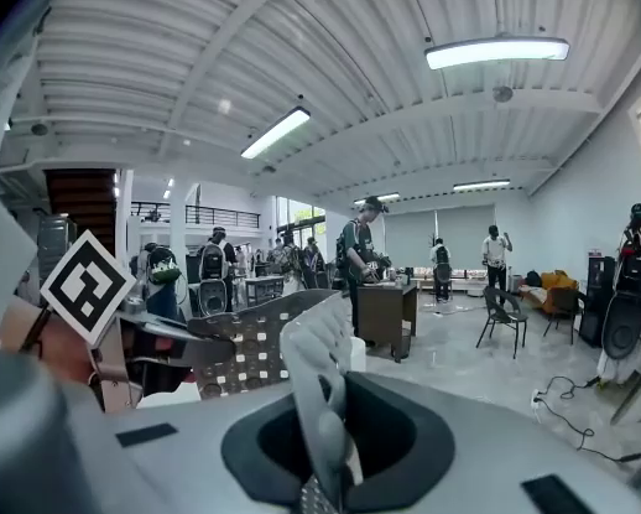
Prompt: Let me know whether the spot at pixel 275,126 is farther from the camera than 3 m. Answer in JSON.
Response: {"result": false}

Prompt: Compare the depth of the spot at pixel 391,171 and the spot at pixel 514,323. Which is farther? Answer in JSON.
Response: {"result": "spot at pixel 391,171"}

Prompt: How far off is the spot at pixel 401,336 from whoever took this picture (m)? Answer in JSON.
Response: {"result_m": 1.47}

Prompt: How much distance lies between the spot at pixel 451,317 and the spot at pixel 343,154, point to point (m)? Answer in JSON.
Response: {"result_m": 3.12}

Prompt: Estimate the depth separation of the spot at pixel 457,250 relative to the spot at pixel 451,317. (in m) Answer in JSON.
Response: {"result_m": 1.46}

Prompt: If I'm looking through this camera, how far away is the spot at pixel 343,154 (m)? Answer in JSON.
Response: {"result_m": 2.97}

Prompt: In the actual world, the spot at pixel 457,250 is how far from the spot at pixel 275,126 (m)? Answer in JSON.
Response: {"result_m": 4.35}

